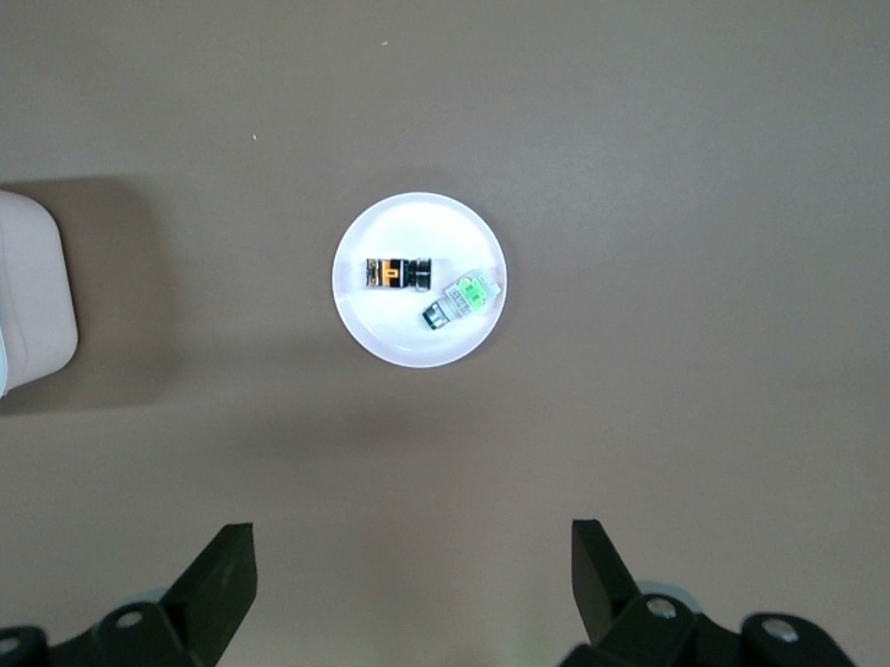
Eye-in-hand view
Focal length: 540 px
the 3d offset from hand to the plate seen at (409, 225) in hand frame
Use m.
0.026 left, 0.128 up, 0.428 forward
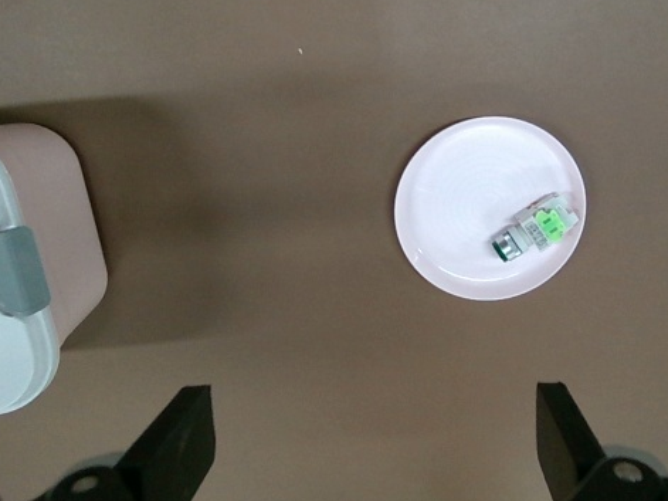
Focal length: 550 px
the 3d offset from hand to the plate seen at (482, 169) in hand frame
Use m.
0.083 right, 0.040 up, 0.376 forward
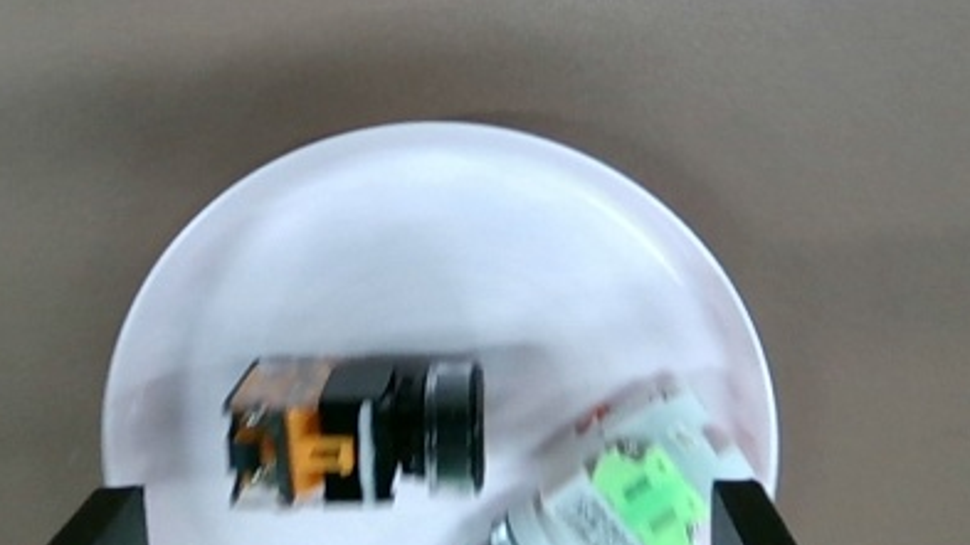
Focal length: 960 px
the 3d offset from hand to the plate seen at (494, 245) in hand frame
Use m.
0.013 right, 0.022 up, 0.106 forward
